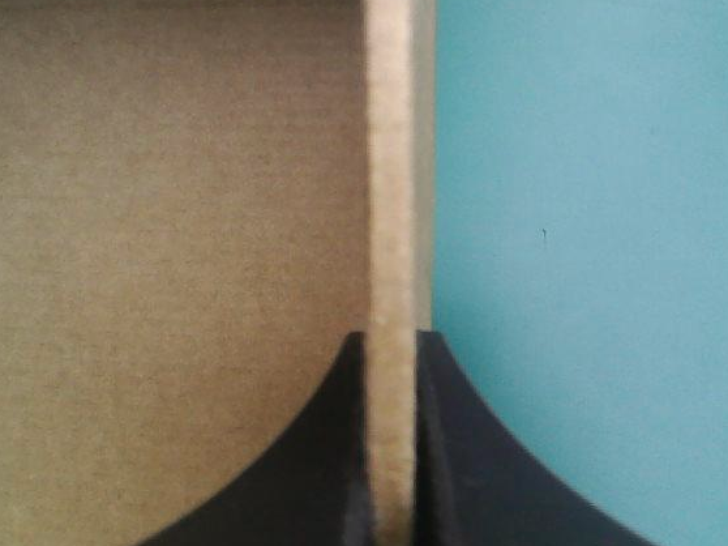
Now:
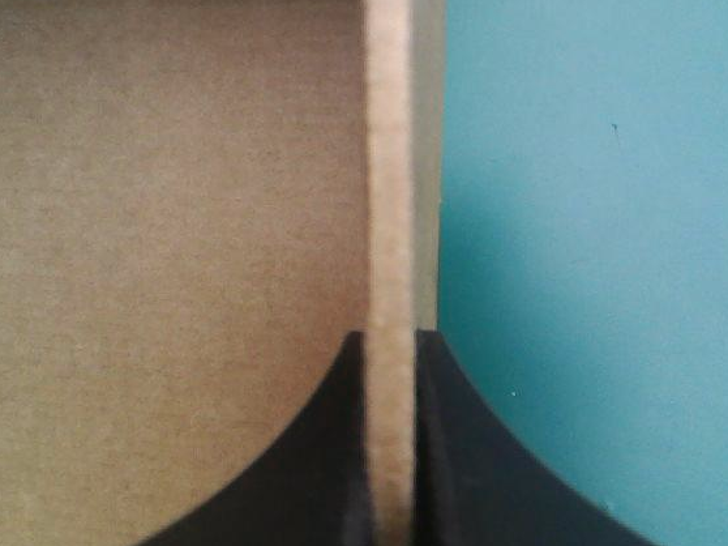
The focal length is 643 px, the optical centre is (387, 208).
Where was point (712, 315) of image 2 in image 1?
[601, 394]
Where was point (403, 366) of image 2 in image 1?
moved
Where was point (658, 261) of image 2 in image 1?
[561, 344]
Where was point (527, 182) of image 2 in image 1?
[463, 265]
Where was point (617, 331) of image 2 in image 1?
[522, 399]
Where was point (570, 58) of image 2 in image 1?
[509, 168]
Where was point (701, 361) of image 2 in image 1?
[588, 433]
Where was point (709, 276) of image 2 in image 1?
[601, 361]
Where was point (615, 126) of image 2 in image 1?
[538, 228]
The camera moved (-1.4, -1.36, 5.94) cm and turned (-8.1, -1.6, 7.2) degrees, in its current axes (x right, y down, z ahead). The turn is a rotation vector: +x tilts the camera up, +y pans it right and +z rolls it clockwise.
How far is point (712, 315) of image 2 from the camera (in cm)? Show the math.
Match in image 1: (601, 394)
Lens distortion: small
Without the rotation = (601, 394) rotated by (8.1, 1.6, -7.2) degrees = (631, 272)
Shift in x = 631 - 712 = -81 px
Pixels from centre = 631 - 387 = 244 px
Depth = (focal length × move right - pixels from centre × move ahead) / shift = (643 × (-1.4) - 244 × 5.94) / (-81) = (-900.2 - 1449.36) / (-81) = -2349.56 / (-81) = 29.0 cm
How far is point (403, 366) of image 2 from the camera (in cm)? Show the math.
Match in image 1: it moved, so can't triangulate
Depth by eye ≈ 8.1 cm
